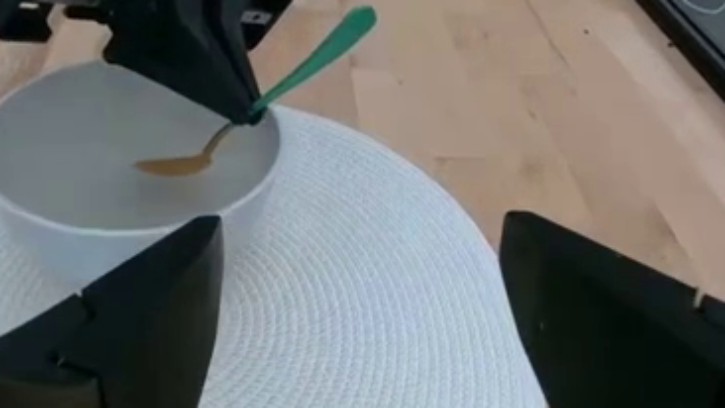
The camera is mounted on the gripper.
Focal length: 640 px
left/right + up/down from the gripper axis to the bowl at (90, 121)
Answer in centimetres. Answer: Left 12.6 centimetres, then down 6.5 centimetres
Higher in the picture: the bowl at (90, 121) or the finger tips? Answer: The bowl at (90, 121)
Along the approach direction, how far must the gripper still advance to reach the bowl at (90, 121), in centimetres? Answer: ~23.6 centimetres
